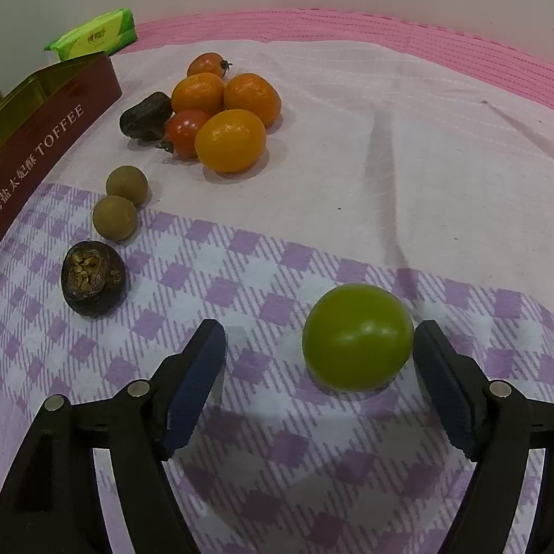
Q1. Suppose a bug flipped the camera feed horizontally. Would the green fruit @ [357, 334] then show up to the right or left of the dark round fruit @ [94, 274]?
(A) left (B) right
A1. A

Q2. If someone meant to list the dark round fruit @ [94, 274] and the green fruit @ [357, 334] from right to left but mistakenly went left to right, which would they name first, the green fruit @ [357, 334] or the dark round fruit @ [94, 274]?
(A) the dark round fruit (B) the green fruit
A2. A

